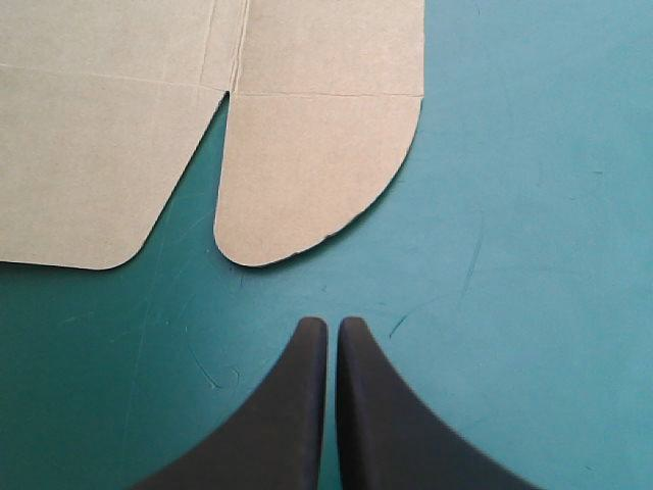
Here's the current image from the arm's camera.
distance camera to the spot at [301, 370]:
9.2cm
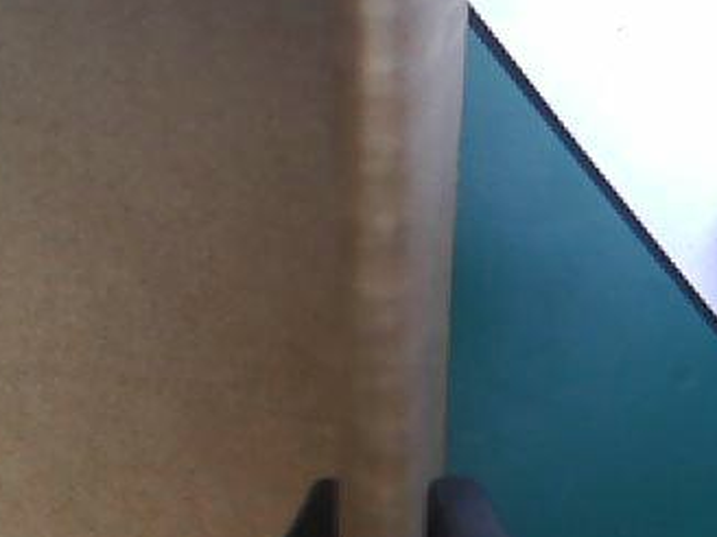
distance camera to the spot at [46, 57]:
17.2cm
